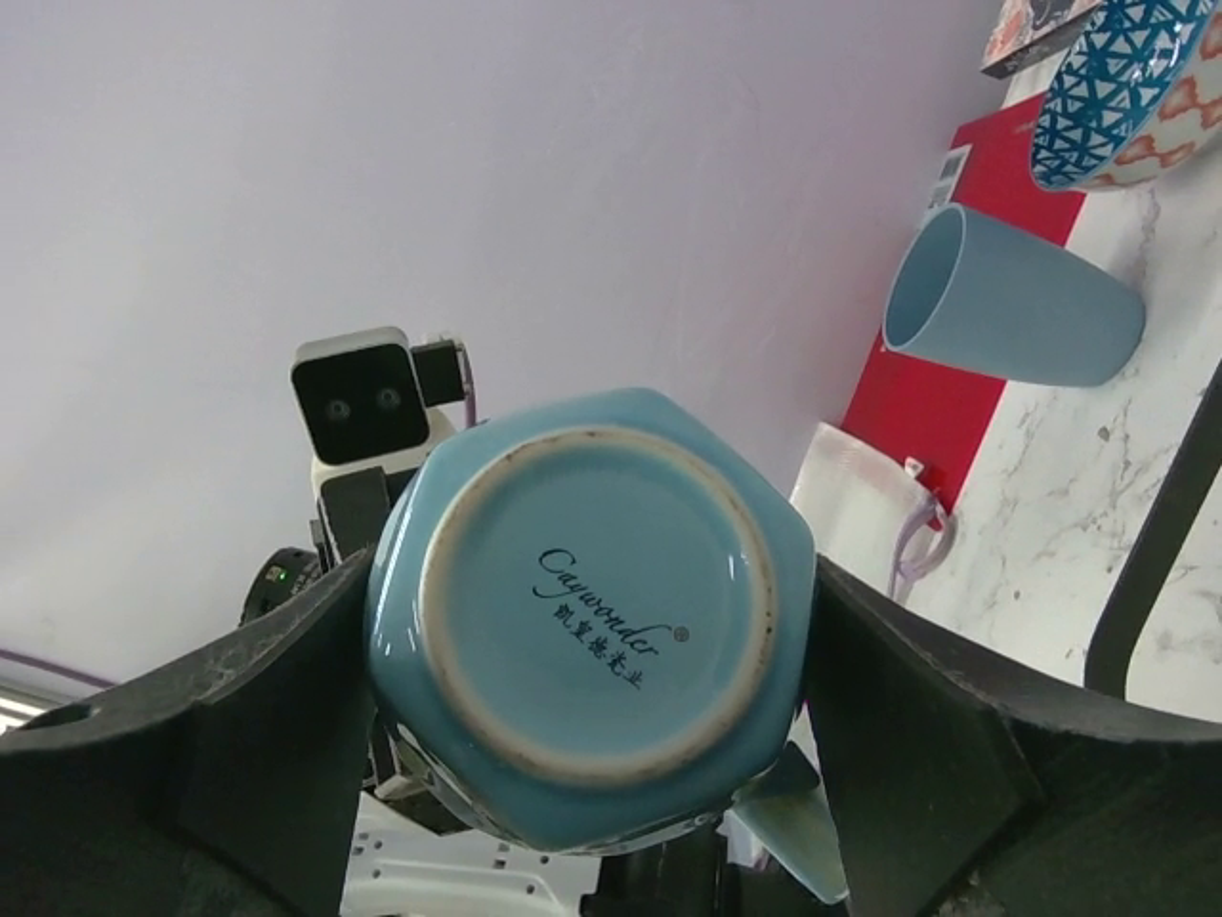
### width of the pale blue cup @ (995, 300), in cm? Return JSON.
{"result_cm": 6.7}

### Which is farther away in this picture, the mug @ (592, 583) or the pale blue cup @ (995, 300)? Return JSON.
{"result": "pale blue cup"}

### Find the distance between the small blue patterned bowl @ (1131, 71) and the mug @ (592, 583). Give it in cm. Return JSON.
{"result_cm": 45.8}

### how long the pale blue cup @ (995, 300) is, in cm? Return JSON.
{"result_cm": 12.2}

